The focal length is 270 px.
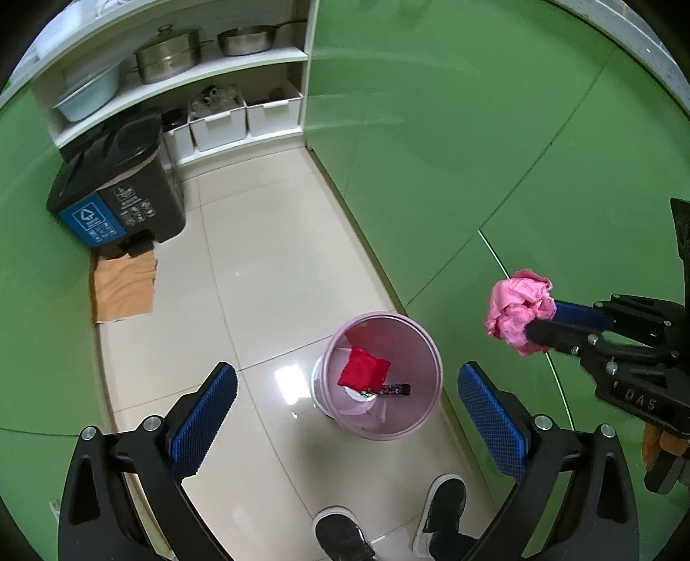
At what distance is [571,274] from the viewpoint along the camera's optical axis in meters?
0.242

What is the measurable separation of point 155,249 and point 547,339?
98.6 centimetres

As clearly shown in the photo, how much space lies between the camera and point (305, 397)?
625mm

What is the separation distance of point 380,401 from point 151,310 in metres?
0.693

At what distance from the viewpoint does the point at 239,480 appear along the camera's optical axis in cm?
49.9

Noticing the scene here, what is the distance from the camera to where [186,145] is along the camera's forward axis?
29.99 inches

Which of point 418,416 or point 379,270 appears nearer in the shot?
point 418,416

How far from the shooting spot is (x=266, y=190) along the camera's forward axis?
2.931 ft

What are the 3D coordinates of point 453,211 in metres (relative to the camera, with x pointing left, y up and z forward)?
(-0.183, 0.118, 0.414)

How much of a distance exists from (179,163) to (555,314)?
3.647 feet

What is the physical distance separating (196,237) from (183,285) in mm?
172

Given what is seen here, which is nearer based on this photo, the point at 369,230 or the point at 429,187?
the point at 429,187

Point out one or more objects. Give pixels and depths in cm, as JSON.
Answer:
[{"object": "narrow tiled floor", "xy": [266, 240], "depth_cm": 80.4}]

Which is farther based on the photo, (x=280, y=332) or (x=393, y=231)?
(x=280, y=332)

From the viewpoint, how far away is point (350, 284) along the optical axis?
77.8 cm

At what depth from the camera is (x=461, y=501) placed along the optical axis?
0.492 m

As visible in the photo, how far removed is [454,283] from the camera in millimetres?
476

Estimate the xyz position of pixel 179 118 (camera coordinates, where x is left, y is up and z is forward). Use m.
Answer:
(0.615, 0.610, 0.717)
